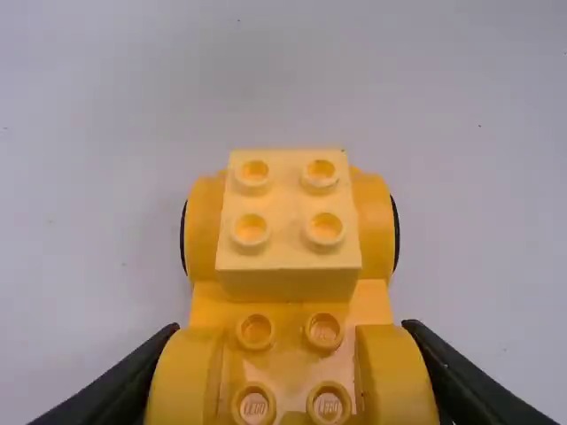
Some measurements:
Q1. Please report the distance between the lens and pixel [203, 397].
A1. 6.7 cm from the camera.

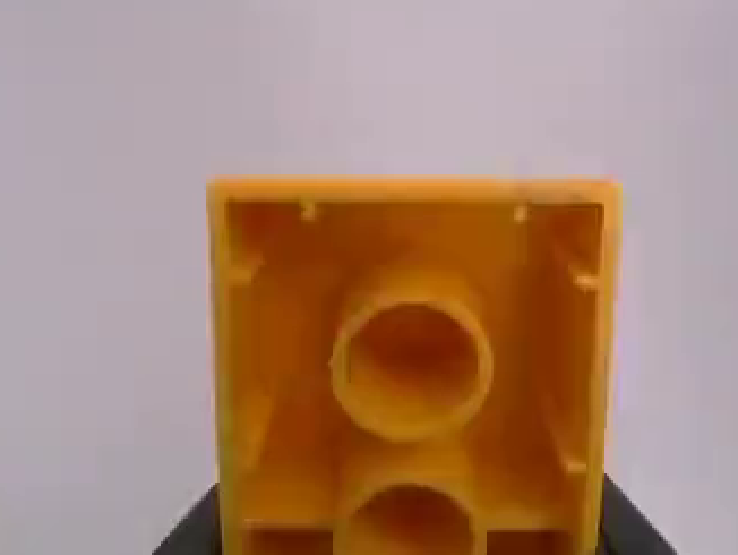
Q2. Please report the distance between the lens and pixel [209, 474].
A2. 29.9 cm from the camera.

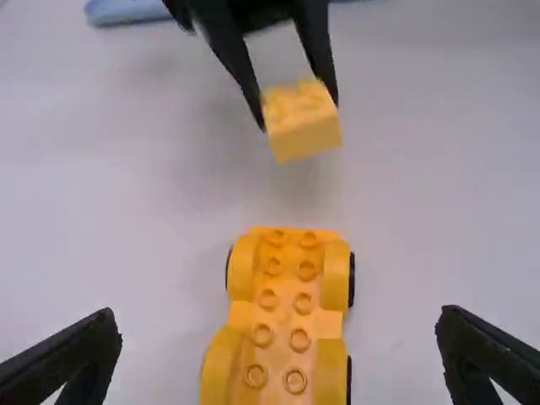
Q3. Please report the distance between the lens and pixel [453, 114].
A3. 24.9 cm from the camera.

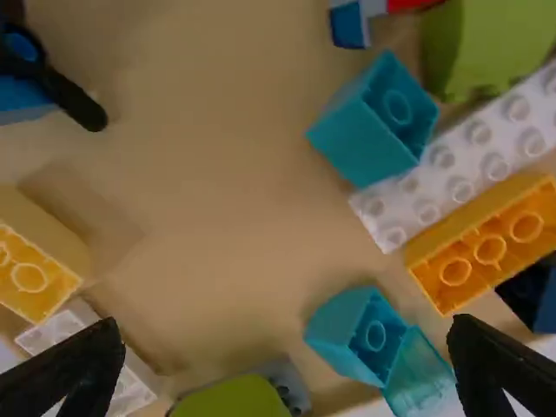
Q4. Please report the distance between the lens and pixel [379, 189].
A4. 14.1 cm from the camera.

